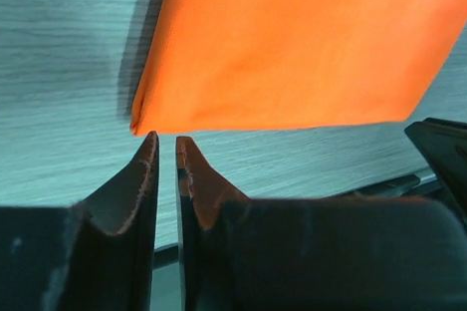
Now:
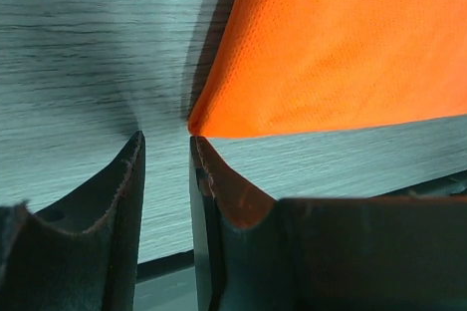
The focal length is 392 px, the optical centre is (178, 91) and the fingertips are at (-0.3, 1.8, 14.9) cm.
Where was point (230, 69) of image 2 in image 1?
[159, 70]
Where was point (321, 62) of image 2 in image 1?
[233, 66]
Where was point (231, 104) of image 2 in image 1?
[162, 101]
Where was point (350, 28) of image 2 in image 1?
[253, 38]
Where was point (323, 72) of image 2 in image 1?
[236, 74]
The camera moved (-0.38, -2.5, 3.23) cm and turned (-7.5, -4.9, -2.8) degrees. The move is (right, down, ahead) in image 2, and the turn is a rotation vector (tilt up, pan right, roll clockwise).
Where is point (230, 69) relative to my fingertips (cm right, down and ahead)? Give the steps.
In image 1: (159, 70)
Lens distortion: small
Without the rotation = (159, 70) rotated by (7.5, 4.9, 2.8) degrees = (195, 18)
Disparity in y = 18 - 69 = -51 px
Pixels from centre = 18 - 91 = -73 px
Depth = (focal length * move down - pixels from centre * move ahead) / disparity = (392 * (-2.5) - (-73) * 3.23) / (-51) = (-980 - (-235.79)) / (-51) = -744.21 / (-51) = 14.6 cm
Right of the camera = (x - centre x) * depth / focal length = (230 - 178) * 14.6 / 392 = 1.9 cm
Down from the camera = (y - centre y) * depth / focal length = (69 - 91) * 14.6 / 392 = -0.8 cm
From the fingertips = (right, down, depth) - fingertips = (1.9, -0.8, 14.6) - (-0.3, 1.8, 14.9) = (2.2, -2.6, -0.3) cm
Would closing now pinch that exact spot? no
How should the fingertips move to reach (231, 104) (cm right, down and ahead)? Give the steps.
In image 1: (162, 101)
Lens distortion: small
Without the rotation = (162, 101) rotated by (7.5, 4.9, 2.8) degrees = (196, 50)
Disparity in y = 50 - 104 = -54 px
Pixels from centre = 50 - 91 = -41 px
Depth = (focal length * move down - pixels from centre * move ahead) / disparity = (392 * (-2.5) - (-41) * 3.23) / (-54) = (-980 - (-132.43)) / (-54) = -847.57 / (-54) = 15.7 cm
Right of the camera = (x - centre x) * depth / focal length = (231 - 178) * 15.7 / 392 = 2.1 cm
Down from the camera = (y - centre y) * depth / focal length = (104 - 91) * 15.7 / 392 = 0.5 cm
From the fingertips = (right, down, depth) - fingertips = (2.1, 0.5, 15.7) - (-0.3, 1.8, 14.9) = (2.4, -1.3, 0.8) cm
Would closing now pinch that exact spot? maybe
